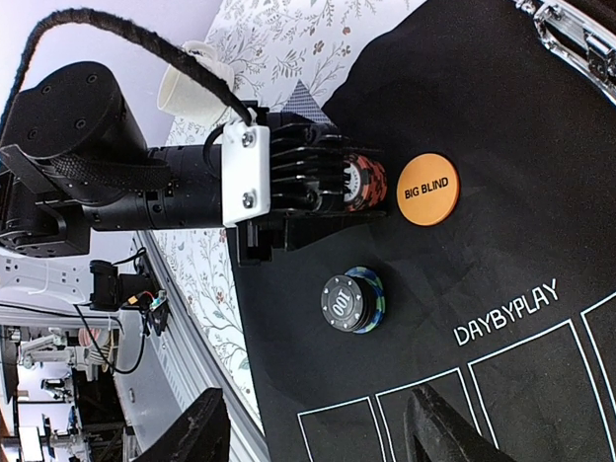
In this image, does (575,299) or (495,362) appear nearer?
(575,299)

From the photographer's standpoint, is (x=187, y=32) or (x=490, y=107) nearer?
(x=490, y=107)

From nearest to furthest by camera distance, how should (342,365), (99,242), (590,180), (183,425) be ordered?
(183,425), (590,180), (342,365), (99,242)

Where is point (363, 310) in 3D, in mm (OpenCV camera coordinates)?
(37, 52, 215)

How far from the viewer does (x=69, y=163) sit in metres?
0.120

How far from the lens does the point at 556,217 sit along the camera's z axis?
5.92 inches

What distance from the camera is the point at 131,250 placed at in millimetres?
760

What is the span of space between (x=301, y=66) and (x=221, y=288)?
27.5cm

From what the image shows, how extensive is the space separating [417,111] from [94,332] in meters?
0.957

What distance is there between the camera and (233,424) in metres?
0.359

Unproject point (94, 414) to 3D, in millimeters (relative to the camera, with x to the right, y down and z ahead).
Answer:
(-2454, 2089, 2923)

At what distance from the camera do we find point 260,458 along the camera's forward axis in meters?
0.318

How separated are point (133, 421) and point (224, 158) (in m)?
0.881

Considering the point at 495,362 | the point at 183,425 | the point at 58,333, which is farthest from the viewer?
the point at 58,333

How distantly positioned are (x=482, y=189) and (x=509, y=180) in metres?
0.019

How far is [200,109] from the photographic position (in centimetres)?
43.5

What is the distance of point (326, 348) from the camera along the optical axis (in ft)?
0.863

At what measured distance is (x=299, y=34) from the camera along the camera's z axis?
34.6 centimetres

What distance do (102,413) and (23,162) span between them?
4230 mm

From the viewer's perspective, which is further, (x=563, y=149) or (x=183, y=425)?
(x=563, y=149)

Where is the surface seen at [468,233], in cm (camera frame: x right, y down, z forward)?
(9.8, 0.2, 19.0)

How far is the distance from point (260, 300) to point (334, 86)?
0.714 ft

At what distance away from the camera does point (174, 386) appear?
1.633 ft
